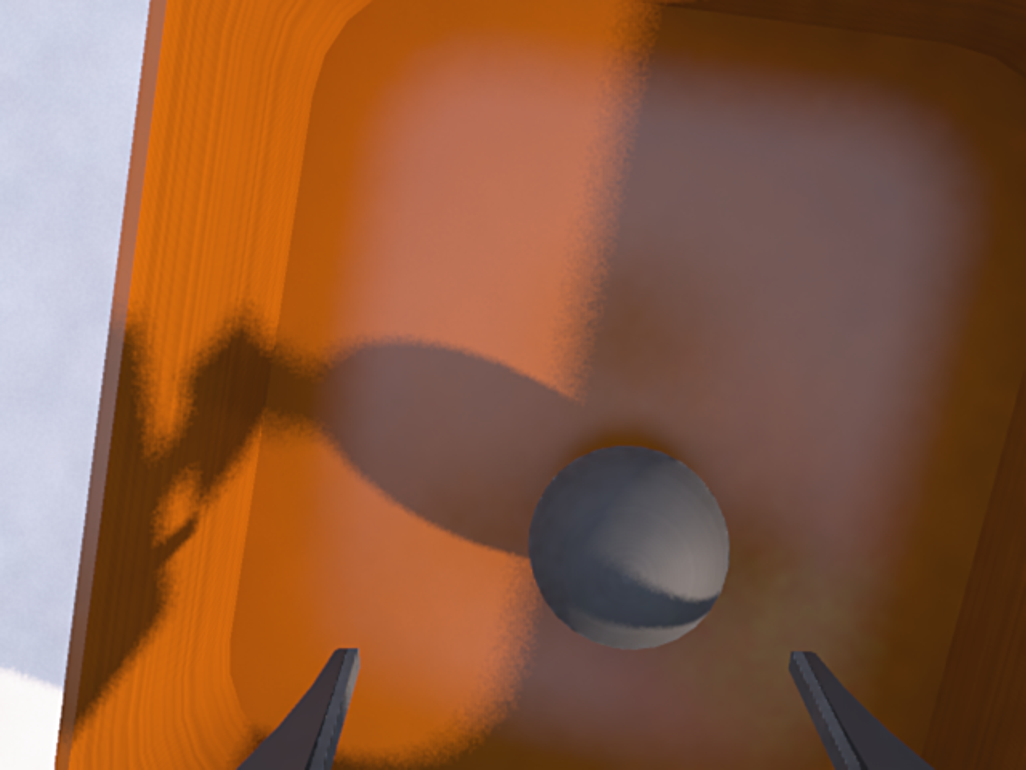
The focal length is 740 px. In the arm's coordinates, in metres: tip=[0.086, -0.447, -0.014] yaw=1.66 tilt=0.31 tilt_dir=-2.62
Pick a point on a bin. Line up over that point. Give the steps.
Bin: at (536, 312)
Spot straight below the gripper: (577, 631)
Gap right in the picture ≈ -0.012 m
Gap up in the picture ≈ 0.065 m
Picture right, in the arm's axes = (cos(yaw), sin(yaw)) = (cos(1.66), sin(1.66)) = (-0.089, 0.996)
Picture up, in the arm's axes = (-sin(yaw), cos(yaw)) = (-0.996, -0.089)
Move = gap right × picture right + gap up × picture up = -0.012 × (-0.089, 0.996) + 0.065 × (-0.996, -0.089) = (-0.064, -0.018) m
Target = tip + move = (0.086, -0.447) + (-0.064, -0.018) = (0.022, -0.465) m
Distance to move = √((-0.064)² + (-0.018)²) = 0.066 m
Already lined up (within 0.02 m)? 0.066 ≥ 0.02, so no
